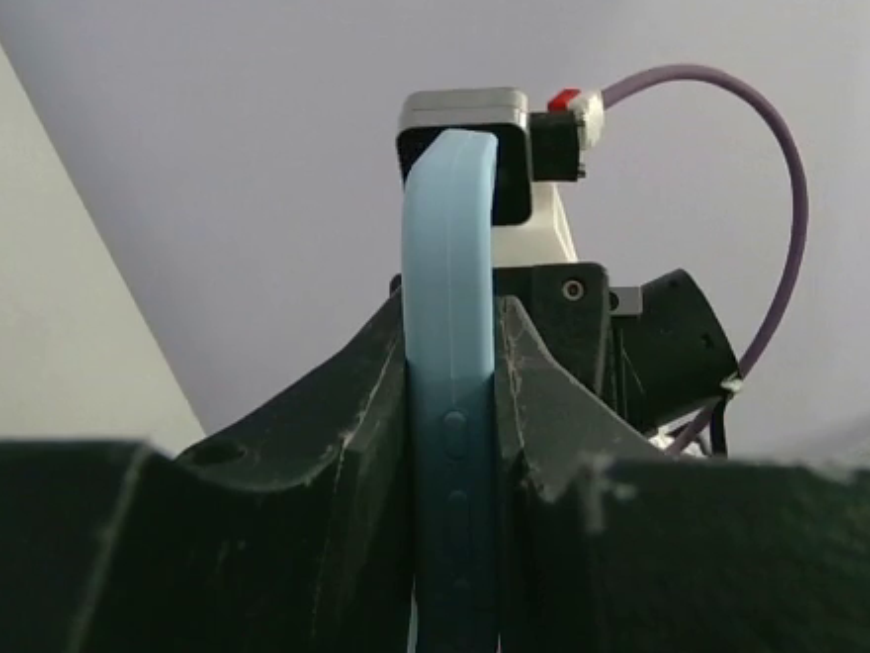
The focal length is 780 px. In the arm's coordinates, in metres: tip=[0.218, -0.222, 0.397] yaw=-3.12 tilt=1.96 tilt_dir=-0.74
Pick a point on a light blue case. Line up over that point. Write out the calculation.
Light blue case: at (447, 289)
Where the gripper would land: left of the picture
Offset right in the picture ≈ -0.007 m, ignoring height (the point only appears right of the landing spot because of the viewpoint)
Offset up in the picture ≈ -0.047 m
Picture right, in the arm's axes = (cos(yaw), sin(yaw)) = (cos(-3.12), sin(-3.12)) = (-1.000, -0.022)
Picture up, in the arm's axes = (-sin(yaw), cos(yaw)) = (0.022, -1.000)
Move = offset right × picture right + offset up × picture up = -0.007 × (-1.000, -0.022) + (-0.047) × (0.022, -1.000) = (0.006, 0.047) m
New position = tip + move = (0.218, -0.222) + (0.006, 0.047) = (0.224, -0.175) m
Length of the move = √(0.006² + 0.047²) = 0.047 m
Lined up before the move (within 0.02 m)? 0.047 ≥ 0.02, so no
